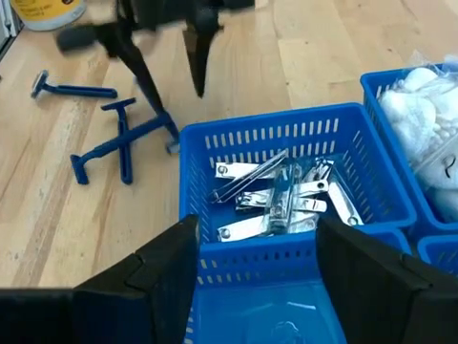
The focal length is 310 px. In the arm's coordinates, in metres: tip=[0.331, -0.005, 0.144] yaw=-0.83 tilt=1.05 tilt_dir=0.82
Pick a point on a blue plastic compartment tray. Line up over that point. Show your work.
Blue plastic compartment tray: at (260, 302)
Going straight down, the gripper lands at: (267, 324)
Offset right in the image ≈ -0.003 m
Offset up in the image ≈ 0.014 m
Image right, in the arm's axes = (cos(yaw), sin(yaw)) = (cos(-0.83), sin(-0.83)) = (0.675, -0.738)
Image up, in the arm's axes = (-sin(yaw), cos(yaw)) = (0.738, 0.675)
Move = offset right × image right + offset up × image up = -0.003 × (0.675, -0.738) + 0.014 × (0.738, 0.675) = (0.008, 0.012) m
Goal = tip + move = (0.331, -0.005) + (0.008, 0.012) = (0.339, 0.007) m
Distance to move = √(0.008² + 0.012²) = 0.014 m
Lined up already (within 0.02 m)? 0.014 < 0.02, so yes
